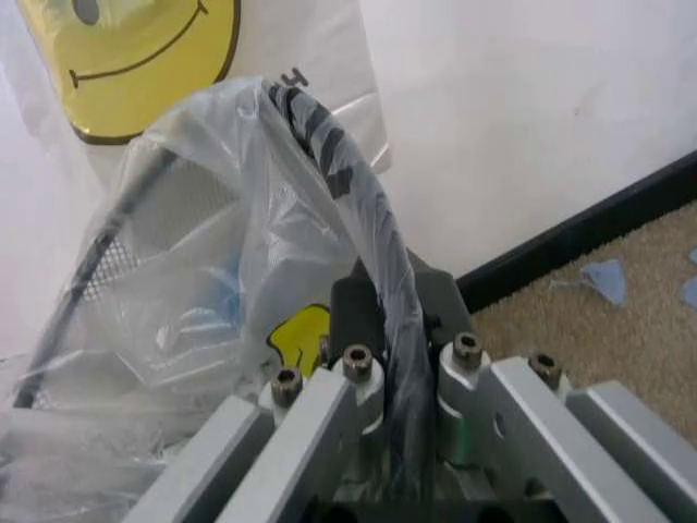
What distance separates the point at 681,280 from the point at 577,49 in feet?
0.789

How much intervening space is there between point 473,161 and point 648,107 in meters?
0.195

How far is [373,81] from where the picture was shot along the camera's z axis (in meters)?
0.322

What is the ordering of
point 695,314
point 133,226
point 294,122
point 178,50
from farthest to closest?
1. point 695,314
2. point 178,50
3. point 133,226
4. point 294,122

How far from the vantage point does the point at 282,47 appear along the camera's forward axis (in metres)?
0.296

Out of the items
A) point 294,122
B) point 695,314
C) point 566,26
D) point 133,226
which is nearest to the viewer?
point 294,122

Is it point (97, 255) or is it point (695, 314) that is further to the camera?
point (695, 314)

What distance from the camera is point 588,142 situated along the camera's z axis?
386 mm

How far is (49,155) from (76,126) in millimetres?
69

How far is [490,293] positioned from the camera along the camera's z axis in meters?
0.456

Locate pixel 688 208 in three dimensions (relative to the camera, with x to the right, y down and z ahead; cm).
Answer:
(42.8, -5.4, 43.4)

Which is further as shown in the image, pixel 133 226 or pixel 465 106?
pixel 465 106

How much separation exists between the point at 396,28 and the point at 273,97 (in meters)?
0.213

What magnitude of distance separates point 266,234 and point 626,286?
456mm

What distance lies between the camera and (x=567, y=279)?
443 mm

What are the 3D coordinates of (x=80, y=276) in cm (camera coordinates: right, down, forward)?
(-14.7, 0.4, 19.5)

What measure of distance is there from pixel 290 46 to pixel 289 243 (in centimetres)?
19.8

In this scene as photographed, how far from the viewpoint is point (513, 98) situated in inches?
13.77

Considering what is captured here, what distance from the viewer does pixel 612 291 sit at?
0.420 meters

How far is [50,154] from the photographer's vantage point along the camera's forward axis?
0.304 metres

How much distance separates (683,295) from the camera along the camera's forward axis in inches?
15.33

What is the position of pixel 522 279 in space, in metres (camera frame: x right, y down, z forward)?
(0.227, 0.013, 0.449)

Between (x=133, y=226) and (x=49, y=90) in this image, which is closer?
(x=133, y=226)
